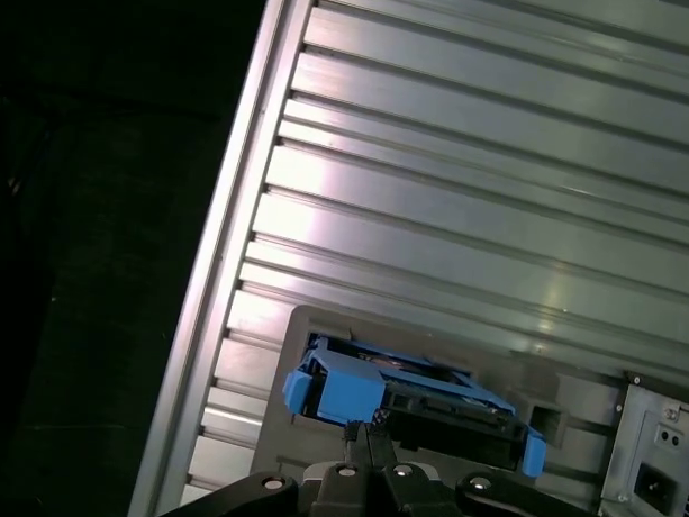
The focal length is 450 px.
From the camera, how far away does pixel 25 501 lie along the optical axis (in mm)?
1122

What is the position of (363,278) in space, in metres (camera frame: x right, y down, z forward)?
(0.015, 0.016, 0.354)

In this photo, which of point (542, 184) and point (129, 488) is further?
point (129, 488)

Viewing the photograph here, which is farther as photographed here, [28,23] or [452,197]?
[28,23]

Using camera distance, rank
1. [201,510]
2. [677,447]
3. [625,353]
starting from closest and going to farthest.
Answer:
1. [201,510]
2. [677,447]
3. [625,353]

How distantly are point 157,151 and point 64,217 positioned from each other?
0.31 meters

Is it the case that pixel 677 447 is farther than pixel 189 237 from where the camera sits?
No

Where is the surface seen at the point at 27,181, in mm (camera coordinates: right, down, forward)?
(-849, -206, 1171)

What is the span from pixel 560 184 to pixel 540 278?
0.08 metres

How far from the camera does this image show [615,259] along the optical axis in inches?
14.07

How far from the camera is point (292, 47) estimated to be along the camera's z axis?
0.36 metres

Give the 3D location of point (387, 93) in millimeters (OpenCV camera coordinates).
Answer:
(34, -133, 360)

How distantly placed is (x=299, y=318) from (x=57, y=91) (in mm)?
1032

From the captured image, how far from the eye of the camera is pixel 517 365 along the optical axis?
347 millimetres

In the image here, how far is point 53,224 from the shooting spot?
46.00 inches

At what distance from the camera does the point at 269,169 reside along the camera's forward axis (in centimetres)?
35.8

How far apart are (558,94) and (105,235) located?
3.759 ft

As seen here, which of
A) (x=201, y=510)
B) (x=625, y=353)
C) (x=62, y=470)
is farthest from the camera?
(x=62, y=470)

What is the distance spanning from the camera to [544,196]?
1.174 feet

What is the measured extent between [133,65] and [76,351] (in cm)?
77.6

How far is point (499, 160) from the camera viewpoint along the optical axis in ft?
1.18

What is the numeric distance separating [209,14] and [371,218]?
1111 mm

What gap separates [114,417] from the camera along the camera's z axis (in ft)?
3.75
